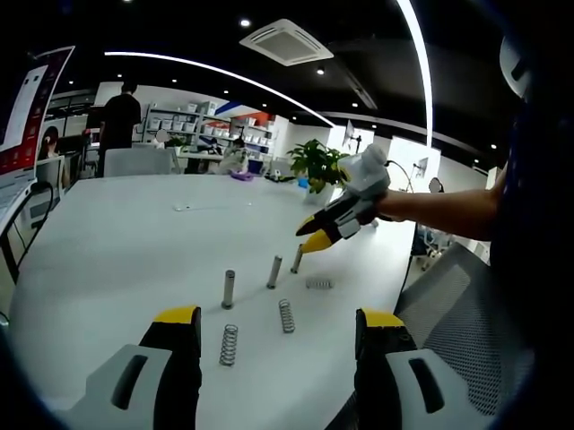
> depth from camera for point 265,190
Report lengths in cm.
110.0
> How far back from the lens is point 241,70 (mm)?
3481
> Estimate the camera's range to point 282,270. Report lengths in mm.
357
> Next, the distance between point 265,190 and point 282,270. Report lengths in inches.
31.5
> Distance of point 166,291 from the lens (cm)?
22.6
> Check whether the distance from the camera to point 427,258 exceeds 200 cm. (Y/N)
Y.
